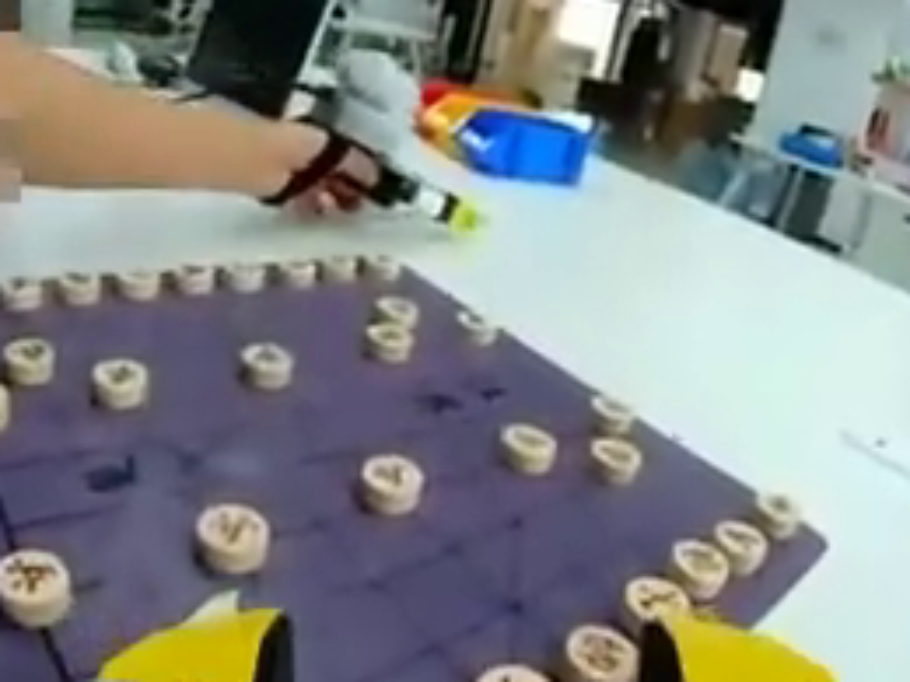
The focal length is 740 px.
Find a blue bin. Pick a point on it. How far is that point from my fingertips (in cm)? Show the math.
Where the fingertips would meet: at (524, 581), depth ≈ 12.8 cm
Blue bin: at (505, 141), depth ≈ 98.8 cm
Forward = object depth − fingertip depth = 98.8 − 12.8 = 86.0 cm
Right of the fingertips ≈ 4.6 cm
Down from the fingertips ≈ -24.3 cm
Total distance = √(forward² + right² + down²) = √(86.0² + 4.6² + (-24.3)²) = 89.5 cm
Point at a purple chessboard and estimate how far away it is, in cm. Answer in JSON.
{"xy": [453, 589], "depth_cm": 26.4}
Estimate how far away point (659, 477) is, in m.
0.371
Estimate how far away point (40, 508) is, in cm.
24.2
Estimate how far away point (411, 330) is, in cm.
47.3
